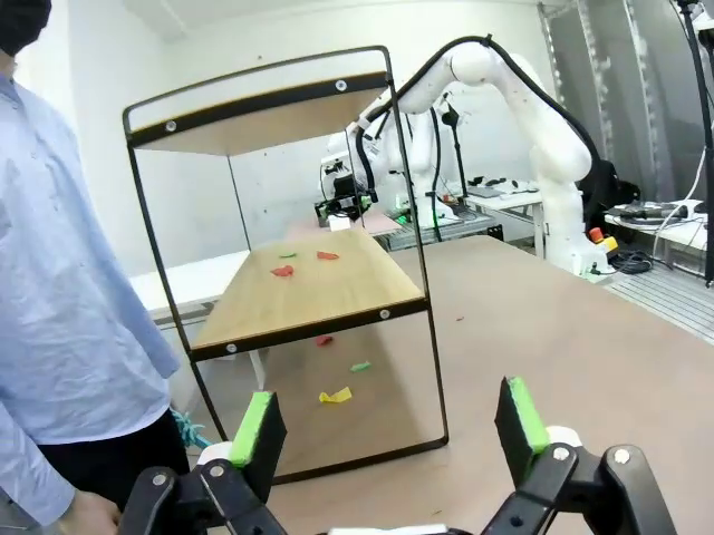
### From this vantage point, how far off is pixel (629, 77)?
2.85 m

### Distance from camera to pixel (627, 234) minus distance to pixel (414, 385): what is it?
0.77 m

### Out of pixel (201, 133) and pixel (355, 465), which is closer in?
pixel (201, 133)

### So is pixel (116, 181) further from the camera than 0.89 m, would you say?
yes

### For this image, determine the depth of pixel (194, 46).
3.11 m

